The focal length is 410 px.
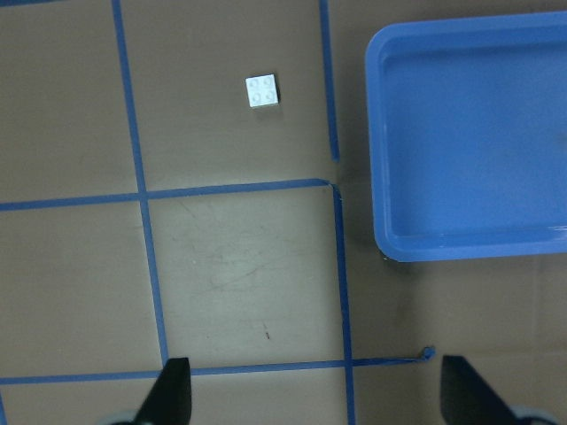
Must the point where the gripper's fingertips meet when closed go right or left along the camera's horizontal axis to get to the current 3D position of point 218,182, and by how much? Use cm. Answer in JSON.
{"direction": "left", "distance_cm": 9.6}

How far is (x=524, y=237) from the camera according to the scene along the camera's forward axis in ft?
1.589

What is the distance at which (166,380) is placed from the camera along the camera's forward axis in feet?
0.416

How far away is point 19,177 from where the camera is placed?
506mm

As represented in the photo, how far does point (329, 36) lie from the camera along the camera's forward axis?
1.531 ft

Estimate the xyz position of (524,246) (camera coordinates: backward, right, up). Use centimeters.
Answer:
(-46.6, 27.1, -4.0)

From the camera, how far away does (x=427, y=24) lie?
0.422m

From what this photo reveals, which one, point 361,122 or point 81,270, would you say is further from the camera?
point 81,270

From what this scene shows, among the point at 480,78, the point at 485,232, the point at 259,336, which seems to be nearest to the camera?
the point at 480,78

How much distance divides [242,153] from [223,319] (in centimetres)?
21.5

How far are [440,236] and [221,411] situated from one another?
14.64 inches

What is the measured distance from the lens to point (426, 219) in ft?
1.644

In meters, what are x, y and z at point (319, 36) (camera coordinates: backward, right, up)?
(-0.467, 0.036, 0.200)

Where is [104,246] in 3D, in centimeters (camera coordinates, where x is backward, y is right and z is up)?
(-51.9, -23.1, -4.4)

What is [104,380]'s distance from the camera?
21.78 inches

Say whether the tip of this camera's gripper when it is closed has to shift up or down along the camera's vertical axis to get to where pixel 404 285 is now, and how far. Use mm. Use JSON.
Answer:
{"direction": "down", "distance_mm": 35}

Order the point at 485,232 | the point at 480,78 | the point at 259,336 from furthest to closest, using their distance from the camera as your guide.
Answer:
the point at 259,336, the point at 485,232, the point at 480,78

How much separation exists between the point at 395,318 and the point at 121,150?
401mm

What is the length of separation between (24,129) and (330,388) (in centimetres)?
50.6

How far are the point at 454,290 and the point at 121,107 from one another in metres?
0.466

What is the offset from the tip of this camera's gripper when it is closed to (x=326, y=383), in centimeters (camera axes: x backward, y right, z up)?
(-38.4, 4.0, -17.1)

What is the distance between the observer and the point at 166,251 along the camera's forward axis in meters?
0.518

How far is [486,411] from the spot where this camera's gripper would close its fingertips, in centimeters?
6.5

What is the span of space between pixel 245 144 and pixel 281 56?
4.31 inches

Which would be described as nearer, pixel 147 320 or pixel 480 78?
pixel 480 78

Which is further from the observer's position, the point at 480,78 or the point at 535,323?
the point at 535,323

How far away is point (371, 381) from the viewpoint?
542mm
